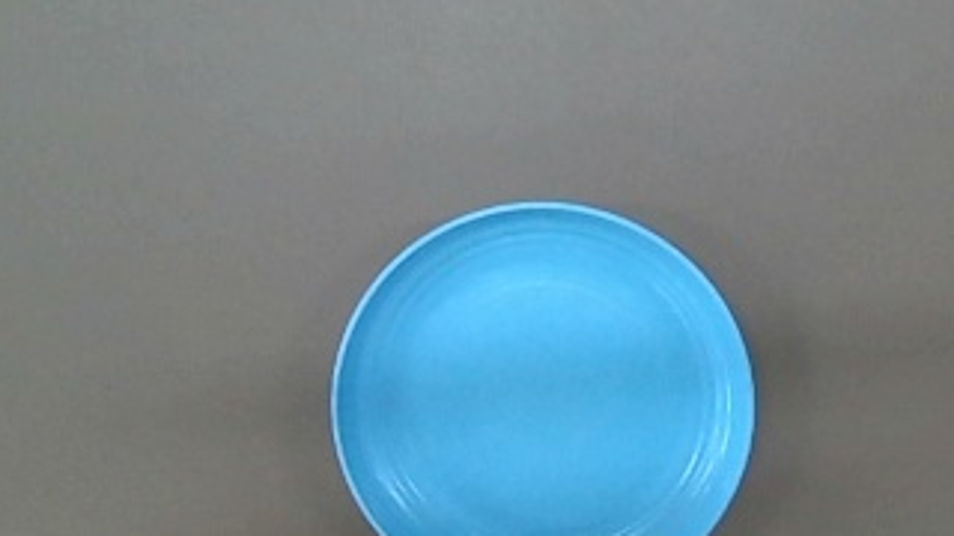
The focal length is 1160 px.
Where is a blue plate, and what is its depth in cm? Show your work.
Position in the image: (544, 376)
Edge pixels: (332, 406), (752, 406)
Span in pixels = 752 - 332 = 420 px
Real span: about 19.8 cm
Depth = focal length * real span / span in pixels = 1160 * 19.8 / 420 = 54.7 cm
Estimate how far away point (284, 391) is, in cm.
56.6
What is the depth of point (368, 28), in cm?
53.4
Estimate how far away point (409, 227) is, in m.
0.55
